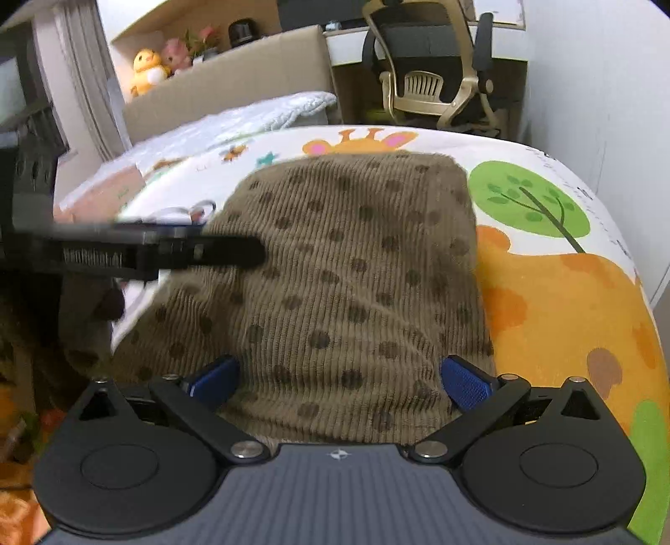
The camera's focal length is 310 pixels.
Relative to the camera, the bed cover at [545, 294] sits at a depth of 18.0 cm.
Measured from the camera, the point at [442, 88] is 94.9 cm away.
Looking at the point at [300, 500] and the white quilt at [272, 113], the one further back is the white quilt at [272, 113].
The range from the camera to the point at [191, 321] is 14.3 cm.
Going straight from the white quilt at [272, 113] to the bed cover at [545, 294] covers 98.0 cm.
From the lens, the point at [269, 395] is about 12.5 cm away.
